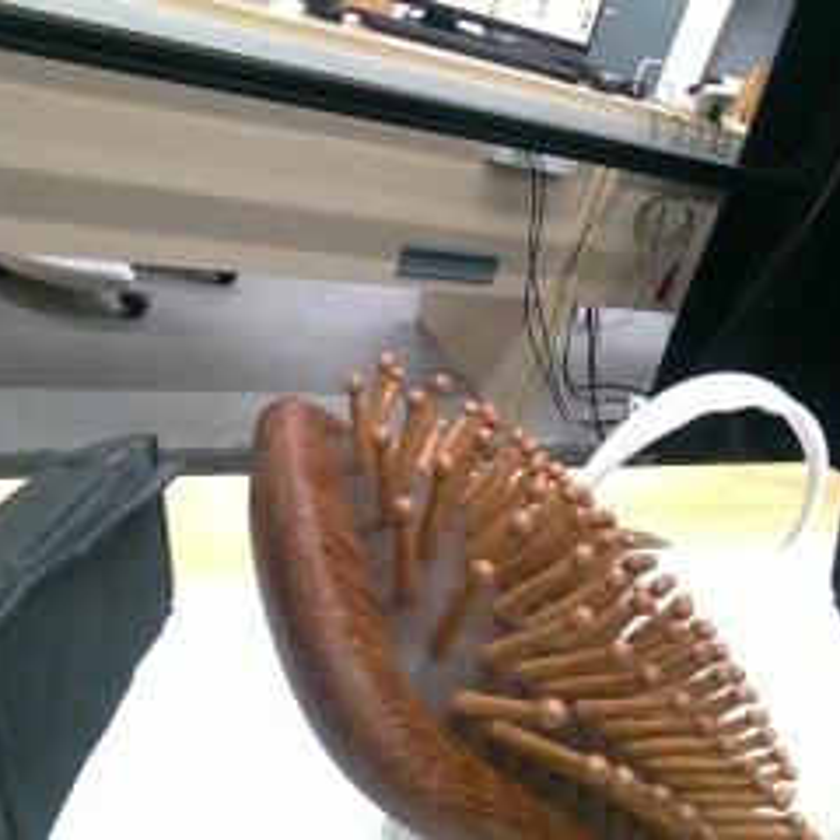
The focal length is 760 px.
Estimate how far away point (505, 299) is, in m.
1.716
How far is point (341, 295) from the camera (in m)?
2.150
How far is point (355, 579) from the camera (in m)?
0.088
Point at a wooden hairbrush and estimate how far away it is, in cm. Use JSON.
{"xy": [523, 691], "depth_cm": 9.3}
